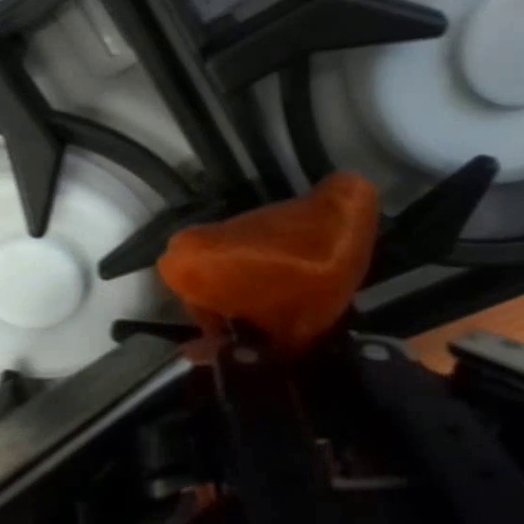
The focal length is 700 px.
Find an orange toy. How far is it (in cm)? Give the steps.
Position in the image: (283, 262)
Endpoints: (190, 310), (375, 242)
Apparent size = √((375 - 190)² + (310 - 242)²) = 197 px
Actual size ≈ 3.9 cm
Distance from the camera = focal length · actual size / apparent size = 700 · 3.9 / 197 = 13.9 cm
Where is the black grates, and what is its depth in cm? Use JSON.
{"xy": [13, 138], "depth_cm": 15.9}
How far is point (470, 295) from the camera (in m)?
0.20
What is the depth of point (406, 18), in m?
0.14
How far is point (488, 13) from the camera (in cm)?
14.9
